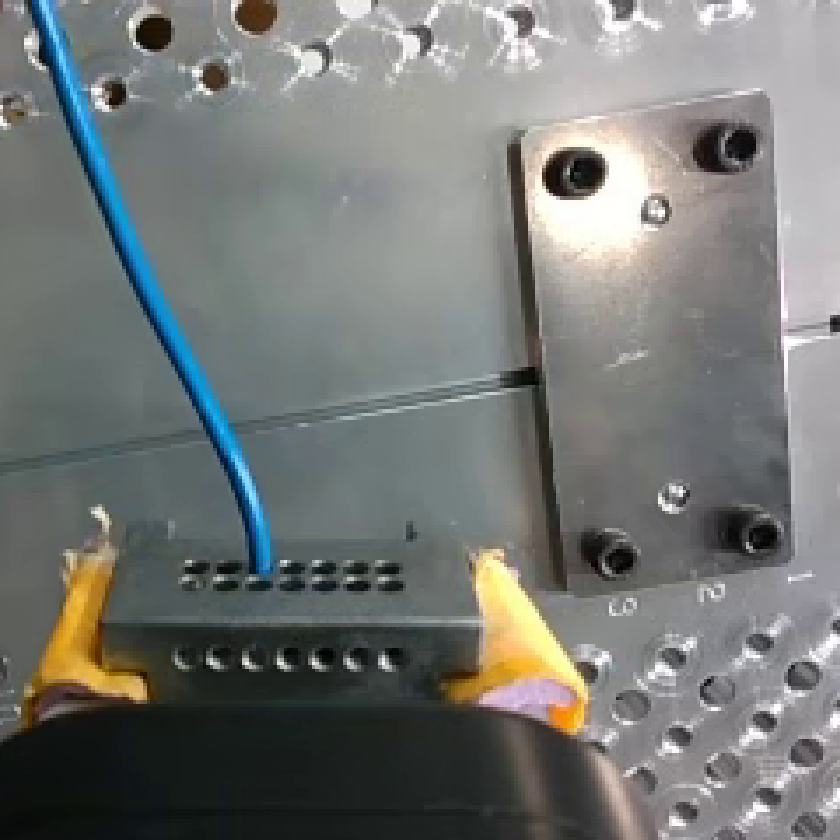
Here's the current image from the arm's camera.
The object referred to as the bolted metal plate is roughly 3.9 inches long.
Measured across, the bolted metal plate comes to 2.0 inches.
